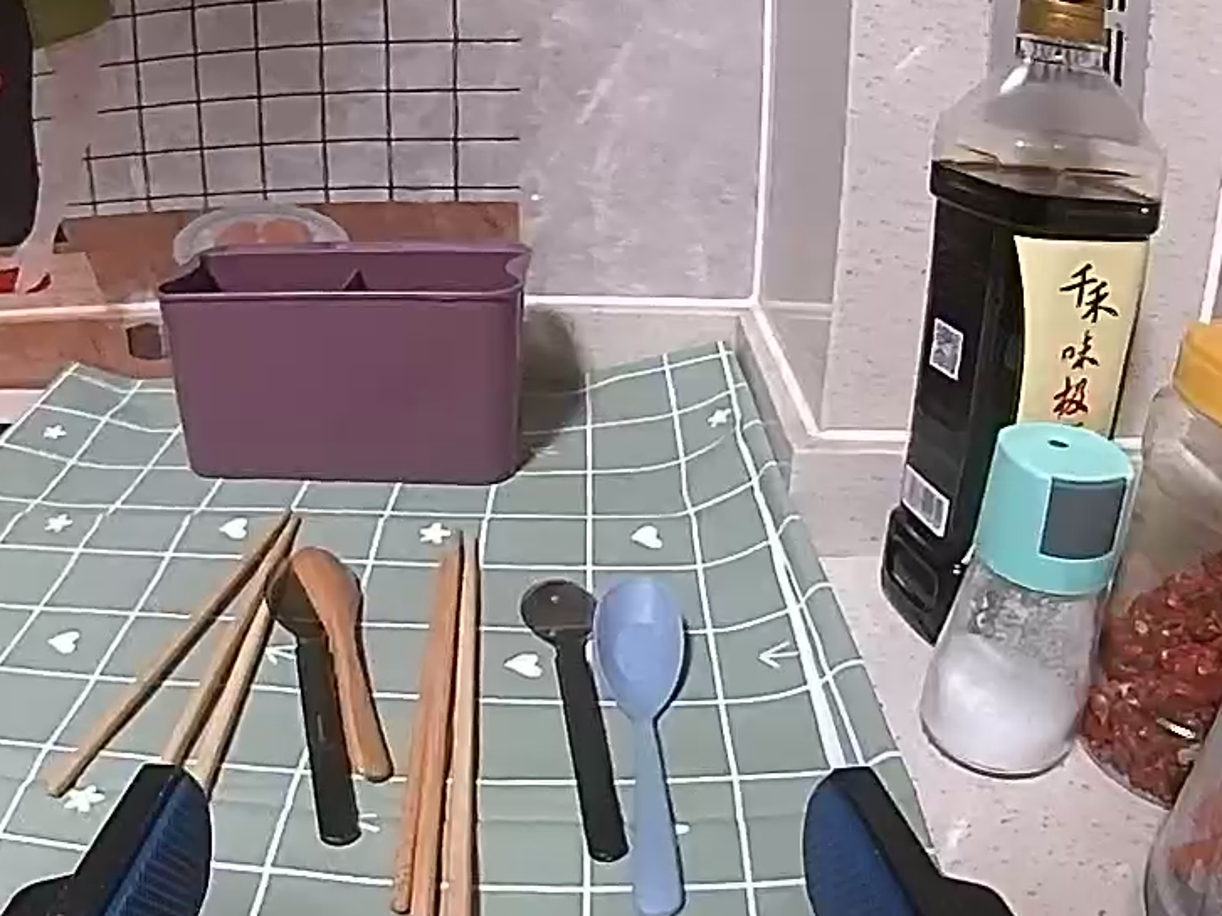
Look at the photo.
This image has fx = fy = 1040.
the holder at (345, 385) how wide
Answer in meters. 0.183 m
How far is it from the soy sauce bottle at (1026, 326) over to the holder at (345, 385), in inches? 12.8 in
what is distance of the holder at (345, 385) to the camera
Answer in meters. 0.517 m
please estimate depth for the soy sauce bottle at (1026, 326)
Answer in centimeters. 33.4 cm
